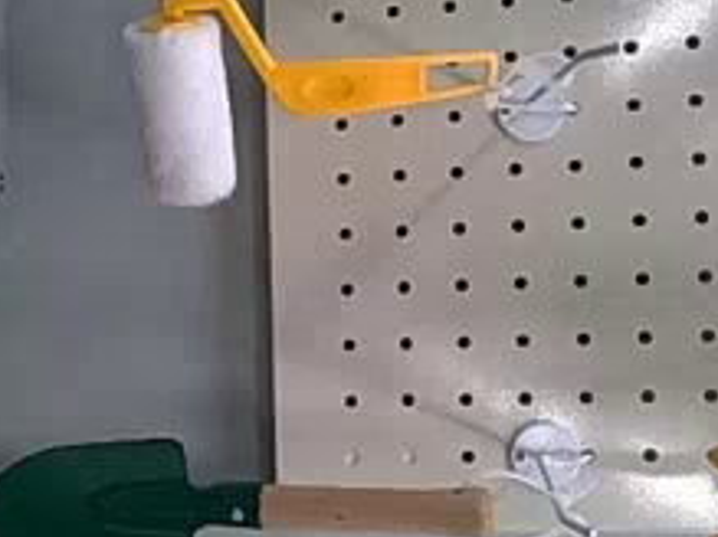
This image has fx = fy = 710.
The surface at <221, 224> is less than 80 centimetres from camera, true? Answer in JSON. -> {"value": true}
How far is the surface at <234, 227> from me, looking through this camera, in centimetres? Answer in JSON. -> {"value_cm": 40.4}
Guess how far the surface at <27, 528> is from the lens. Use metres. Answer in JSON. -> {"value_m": 0.278}
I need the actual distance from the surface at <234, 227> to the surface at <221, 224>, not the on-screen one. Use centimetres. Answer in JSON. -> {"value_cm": 0.8}
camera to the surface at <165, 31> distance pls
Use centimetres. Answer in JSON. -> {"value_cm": 28.2}
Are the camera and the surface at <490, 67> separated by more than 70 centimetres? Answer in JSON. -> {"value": false}
